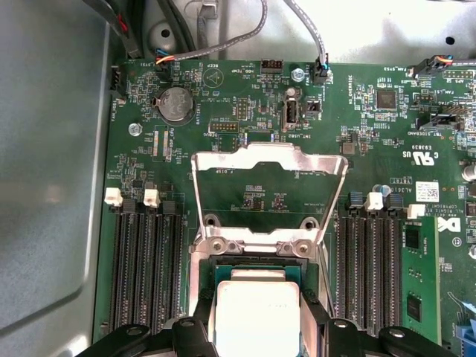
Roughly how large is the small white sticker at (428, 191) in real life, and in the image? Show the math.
True size ≈ 1.3 cm
Opposite edges: (416, 191), (438, 191)
Apparent size = 438 - 416 = 22 px
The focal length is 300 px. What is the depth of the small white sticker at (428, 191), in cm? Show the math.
Depth = focal length × true size / apparent size = 300 × 1.3 / 22 = 17.7 cm
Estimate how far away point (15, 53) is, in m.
0.106
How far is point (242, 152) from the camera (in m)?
0.112
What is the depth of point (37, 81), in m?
0.118
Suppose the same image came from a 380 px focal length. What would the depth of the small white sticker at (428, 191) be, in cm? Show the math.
Depth = focal length × true size / apparent size = 380 × 1.3 / 22 = 22.5 cm
